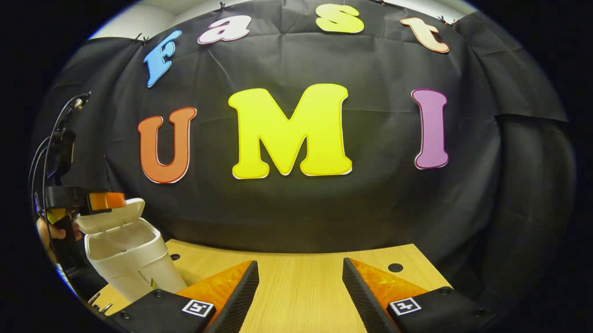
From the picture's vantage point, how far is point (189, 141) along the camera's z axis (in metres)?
0.668

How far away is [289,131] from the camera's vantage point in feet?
2.024

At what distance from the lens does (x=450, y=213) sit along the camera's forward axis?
594 millimetres

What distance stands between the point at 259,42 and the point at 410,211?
1.001 m

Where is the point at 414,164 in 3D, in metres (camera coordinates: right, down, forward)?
(0.434, -0.018, 0.588)

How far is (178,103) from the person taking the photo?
2.185 ft

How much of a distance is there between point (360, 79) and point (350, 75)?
0.121ft

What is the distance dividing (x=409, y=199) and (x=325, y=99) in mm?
521

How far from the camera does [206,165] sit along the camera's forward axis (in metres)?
0.668

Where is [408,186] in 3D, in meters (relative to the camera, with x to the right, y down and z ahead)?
(0.419, 0.078, 0.604)

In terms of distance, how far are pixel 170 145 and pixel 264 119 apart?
17.90 inches

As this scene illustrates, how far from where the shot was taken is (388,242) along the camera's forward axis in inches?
25.53

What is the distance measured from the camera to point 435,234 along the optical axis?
24.34 inches

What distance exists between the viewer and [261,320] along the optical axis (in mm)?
345

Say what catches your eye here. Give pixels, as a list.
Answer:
- wooden table (300,319)
- white bin (130,261)
